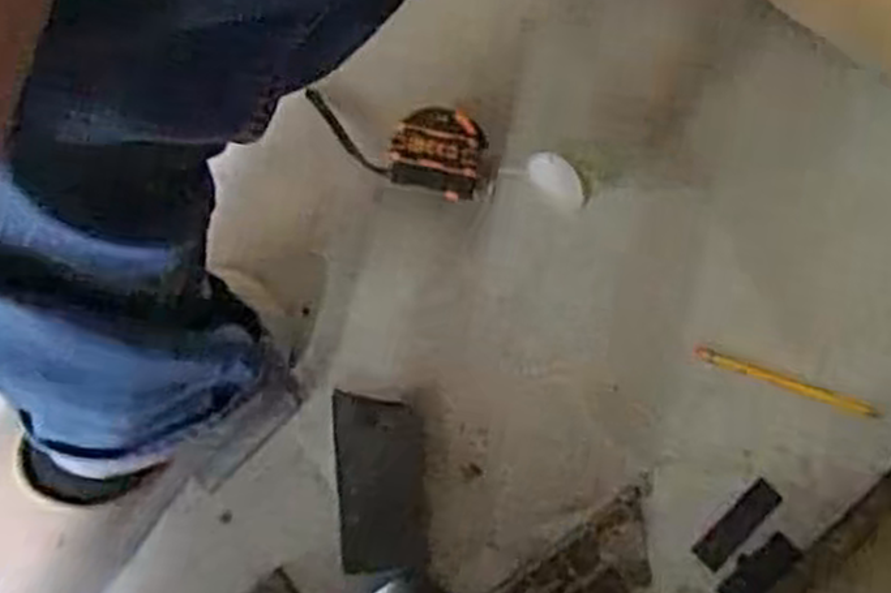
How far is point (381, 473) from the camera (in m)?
0.715
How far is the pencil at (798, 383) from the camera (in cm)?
72.3
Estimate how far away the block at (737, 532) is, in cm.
70.7
